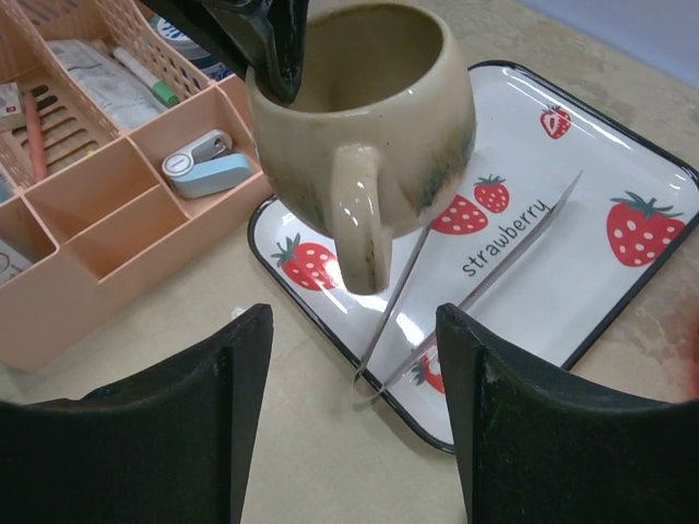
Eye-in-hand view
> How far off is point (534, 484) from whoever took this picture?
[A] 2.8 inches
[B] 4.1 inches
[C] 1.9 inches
A
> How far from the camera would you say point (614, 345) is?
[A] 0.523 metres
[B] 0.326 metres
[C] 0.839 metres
B
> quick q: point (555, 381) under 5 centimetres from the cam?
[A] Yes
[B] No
B
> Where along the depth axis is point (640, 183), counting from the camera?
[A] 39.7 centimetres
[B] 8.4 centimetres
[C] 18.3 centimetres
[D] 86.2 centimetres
A
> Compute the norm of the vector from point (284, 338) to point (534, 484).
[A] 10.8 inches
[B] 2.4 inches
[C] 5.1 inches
A
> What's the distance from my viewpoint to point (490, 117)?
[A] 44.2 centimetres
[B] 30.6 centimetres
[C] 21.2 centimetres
A
